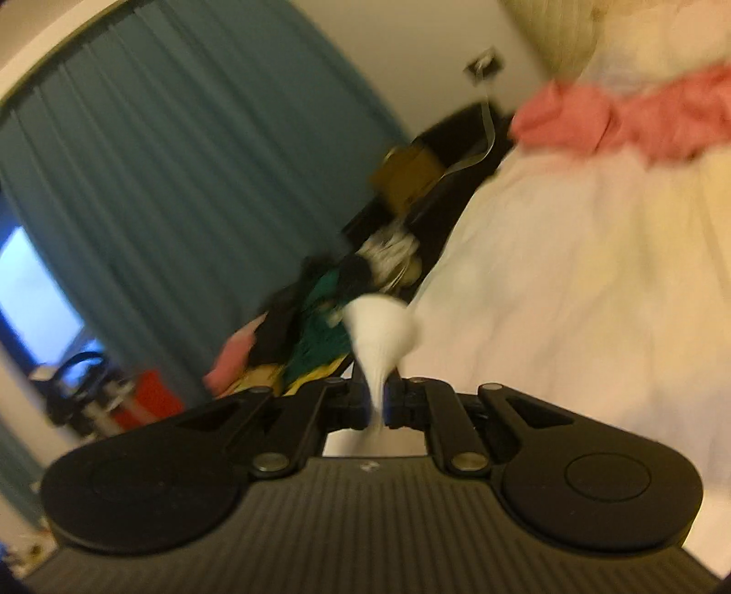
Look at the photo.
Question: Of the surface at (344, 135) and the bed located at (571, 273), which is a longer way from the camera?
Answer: the surface at (344, 135)

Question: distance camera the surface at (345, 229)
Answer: approx. 152.1 cm

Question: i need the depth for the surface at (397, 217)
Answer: approx. 140.2 cm

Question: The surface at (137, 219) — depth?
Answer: approx. 115.4 cm

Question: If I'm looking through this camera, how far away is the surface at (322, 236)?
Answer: approx. 150.7 cm

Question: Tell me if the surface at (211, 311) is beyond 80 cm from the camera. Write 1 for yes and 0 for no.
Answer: 1

